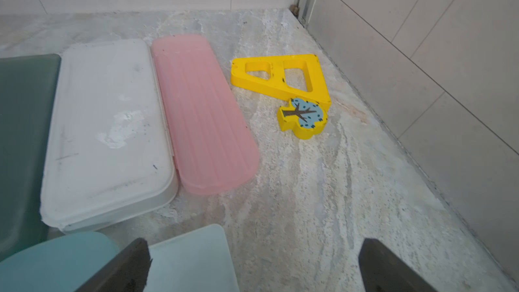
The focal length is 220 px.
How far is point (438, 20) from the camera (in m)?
0.25
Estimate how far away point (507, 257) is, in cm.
22.7
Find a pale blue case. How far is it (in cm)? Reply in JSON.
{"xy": [190, 264], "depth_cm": 15.0}
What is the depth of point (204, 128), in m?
0.22
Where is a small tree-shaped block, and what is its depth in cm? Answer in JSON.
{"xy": [302, 118], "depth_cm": 24.7}
